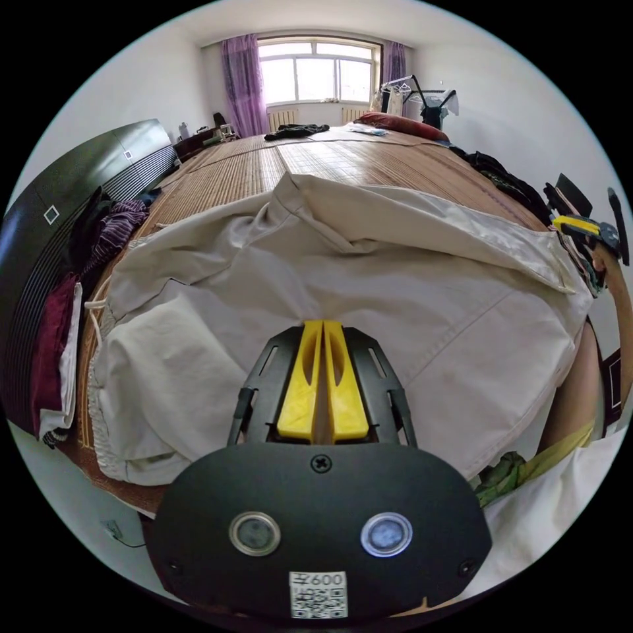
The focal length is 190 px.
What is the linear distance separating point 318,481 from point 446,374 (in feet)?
0.59

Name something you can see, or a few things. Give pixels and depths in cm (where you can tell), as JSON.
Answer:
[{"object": "bamboo mat", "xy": [264, 165], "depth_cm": 46.4}, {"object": "dark headboard", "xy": [59, 217]}, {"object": "white pants", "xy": [395, 290], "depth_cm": 20.3}, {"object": "black garment", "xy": [290, 132]}]

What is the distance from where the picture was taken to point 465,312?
192 millimetres

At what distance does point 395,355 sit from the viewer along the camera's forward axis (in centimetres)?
17.6

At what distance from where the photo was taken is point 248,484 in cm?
3.9

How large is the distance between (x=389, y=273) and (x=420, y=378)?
12.7 cm

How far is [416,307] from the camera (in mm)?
196

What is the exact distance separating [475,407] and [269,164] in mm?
763

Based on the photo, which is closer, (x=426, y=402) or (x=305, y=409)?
(x=305, y=409)

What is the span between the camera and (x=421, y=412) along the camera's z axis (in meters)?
0.15

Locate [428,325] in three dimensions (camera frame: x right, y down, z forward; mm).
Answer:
(121, 3, 188)

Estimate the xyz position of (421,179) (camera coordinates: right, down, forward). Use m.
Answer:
(0.303, -0.435, 0.412)

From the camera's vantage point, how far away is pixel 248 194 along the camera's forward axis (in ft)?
1.17

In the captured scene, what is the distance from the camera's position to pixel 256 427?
6.1 centimetres

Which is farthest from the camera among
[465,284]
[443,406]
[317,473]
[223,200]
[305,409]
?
[223,200]

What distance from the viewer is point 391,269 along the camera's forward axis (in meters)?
0.22

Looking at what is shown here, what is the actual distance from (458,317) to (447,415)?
0.381 ft

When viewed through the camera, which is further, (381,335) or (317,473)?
(381,335)
